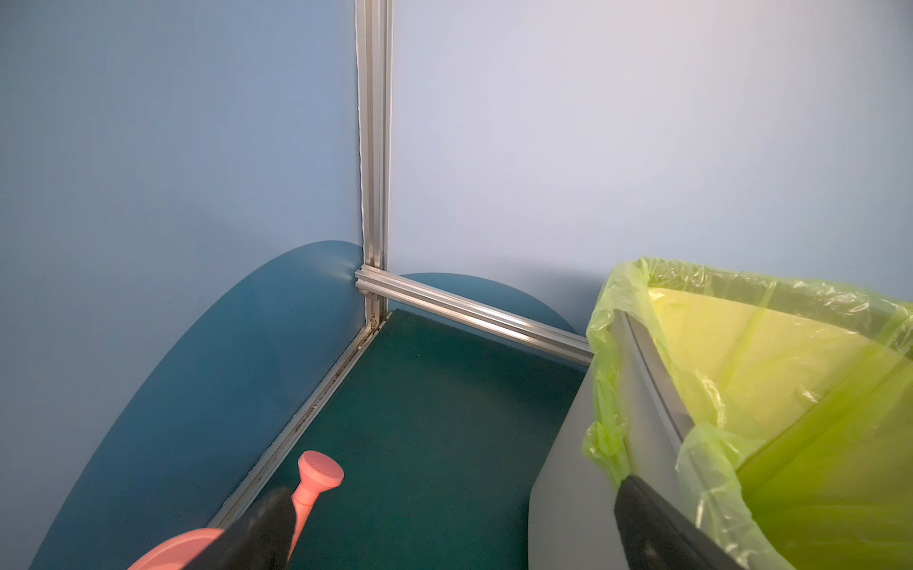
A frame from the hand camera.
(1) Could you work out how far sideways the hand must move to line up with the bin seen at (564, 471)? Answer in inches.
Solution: 4.1 inches to the right
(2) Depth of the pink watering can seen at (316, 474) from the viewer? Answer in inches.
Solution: 10.5 inches
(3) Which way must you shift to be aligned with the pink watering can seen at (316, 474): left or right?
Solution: left
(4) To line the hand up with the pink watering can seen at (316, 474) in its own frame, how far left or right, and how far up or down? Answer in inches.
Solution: 4.3 inches to the left, then 5.6 inches down
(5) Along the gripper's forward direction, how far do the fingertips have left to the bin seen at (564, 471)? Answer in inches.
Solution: 5.1 inches
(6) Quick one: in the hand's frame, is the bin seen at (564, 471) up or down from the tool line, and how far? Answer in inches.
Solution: 6.1 inches down
